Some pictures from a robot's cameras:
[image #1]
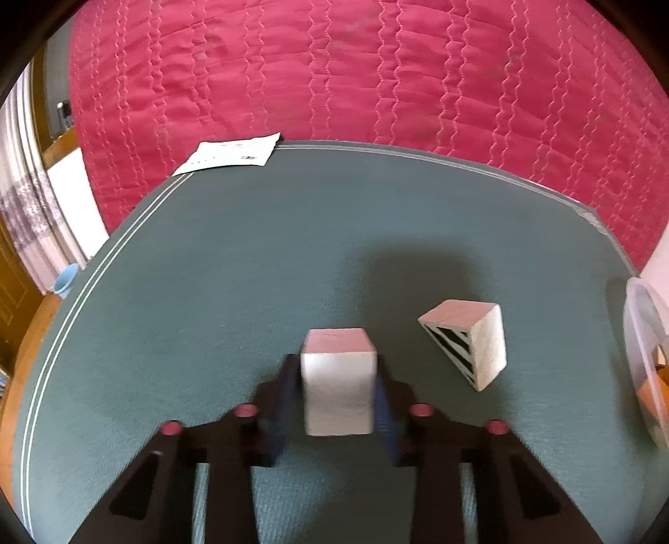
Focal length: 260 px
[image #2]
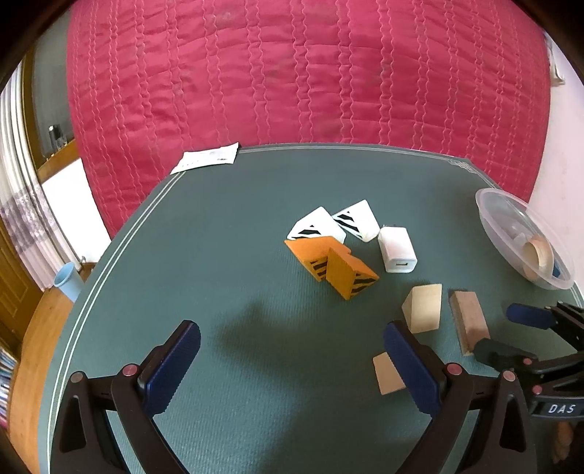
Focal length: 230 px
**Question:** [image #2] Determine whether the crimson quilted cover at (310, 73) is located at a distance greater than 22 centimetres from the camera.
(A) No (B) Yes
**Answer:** (B)

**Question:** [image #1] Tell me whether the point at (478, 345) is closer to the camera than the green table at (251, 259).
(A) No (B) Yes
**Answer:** (B)

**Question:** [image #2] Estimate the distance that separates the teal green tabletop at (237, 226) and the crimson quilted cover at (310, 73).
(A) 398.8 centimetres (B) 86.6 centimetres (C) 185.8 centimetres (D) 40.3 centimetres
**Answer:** (D)

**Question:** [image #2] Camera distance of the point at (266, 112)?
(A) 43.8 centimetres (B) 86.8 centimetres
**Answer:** (A)

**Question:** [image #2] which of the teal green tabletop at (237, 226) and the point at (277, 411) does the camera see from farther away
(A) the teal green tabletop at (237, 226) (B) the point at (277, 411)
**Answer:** (A)

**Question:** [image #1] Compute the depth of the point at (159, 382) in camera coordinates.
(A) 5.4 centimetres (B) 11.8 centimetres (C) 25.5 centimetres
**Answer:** (B)

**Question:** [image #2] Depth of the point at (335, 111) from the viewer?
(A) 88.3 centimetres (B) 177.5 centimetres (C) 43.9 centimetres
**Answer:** (C)

